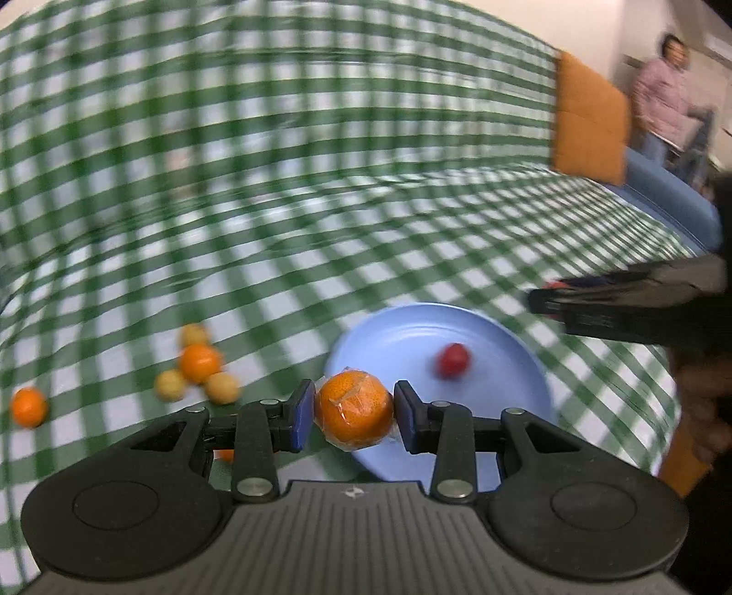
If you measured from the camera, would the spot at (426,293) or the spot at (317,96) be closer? The spot at (426,293)
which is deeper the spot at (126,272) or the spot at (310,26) The spot at (310,26)
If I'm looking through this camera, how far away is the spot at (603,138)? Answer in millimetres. Roughly 876 mm
